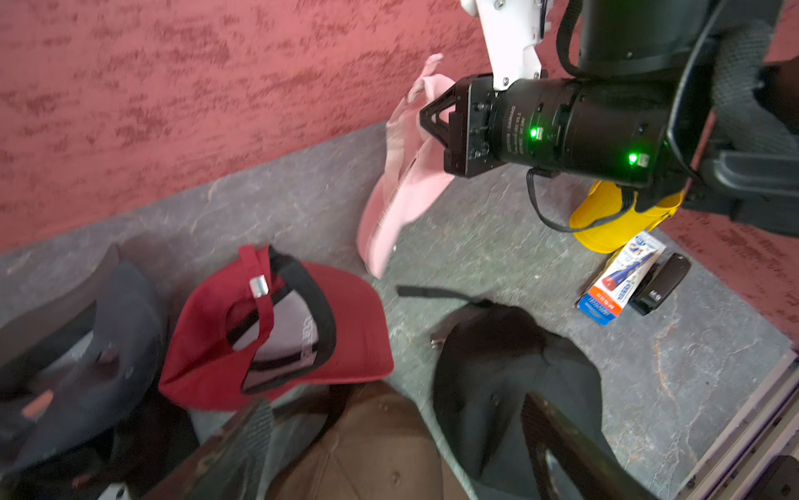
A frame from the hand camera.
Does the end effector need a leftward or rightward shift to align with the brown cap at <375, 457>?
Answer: Left
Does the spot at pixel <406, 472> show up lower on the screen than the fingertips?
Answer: Yes
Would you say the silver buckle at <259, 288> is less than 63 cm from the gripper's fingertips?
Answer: Yes
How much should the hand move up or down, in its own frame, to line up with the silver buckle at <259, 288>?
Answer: 11.2 cm down
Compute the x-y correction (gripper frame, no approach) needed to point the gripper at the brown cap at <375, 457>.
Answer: 1.7 cm left, then 16.3 cm down
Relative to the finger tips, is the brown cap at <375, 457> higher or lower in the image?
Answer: Lower
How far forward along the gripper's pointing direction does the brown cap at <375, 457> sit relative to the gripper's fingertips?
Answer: 7.3 cm
